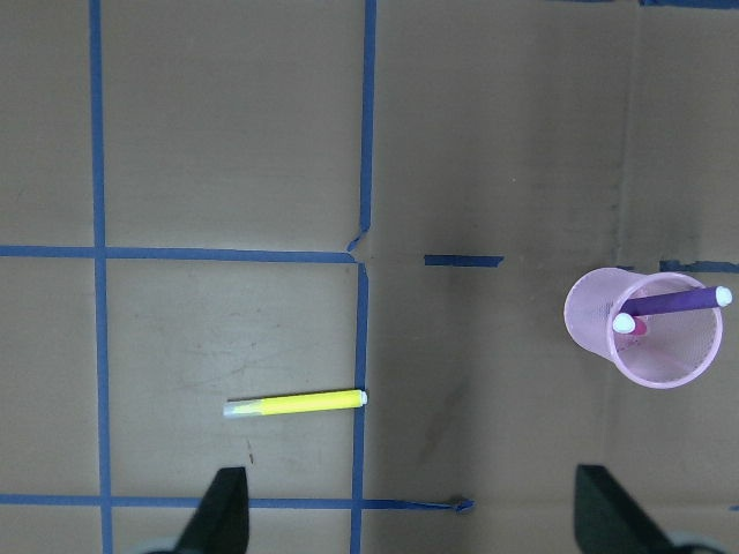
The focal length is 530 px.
please estimate depth for the surface at [327, 57]
[1] 99.0 cm
[2] 68.3 cm
[3] 143.5 cm
[4] 47.2 cm
[4] 47.2 cm
Compute the depth of the surface at [617, 110] in camera coordinates.
[1] 48.5 cm
[2] 29.0 cm
[1] 48.5 cm
I need to know if the surface at [222, 380] is closer than 20 cm to the camera.
[1] Yes
[2] No
[2] No
Using depth, how far is the surface at [617, 110] from the surface at [222, 380]?
[1] 108.3 cm
[2] 69.0 cm
[3] 44.0 cm
[3] 44.0 cm
Looking at this photo, what's the depth of the surface at [266, 59]?
[1] 47.0 cm
[2] 69.5 cm
[3] 102.7 cm
[1] 47.0 cm
Tell me the distance between the camera and the surface at [471, 233].
[1] 49.2 cm
[2] 4.9 cm
[3] 10.6 cm
[4] 22.9 cm
[1] 49.2 cm
Given 30 cm, is the surface at [400, 115] nearer the camera than that?
[1] No
[2] Yes
[1] No
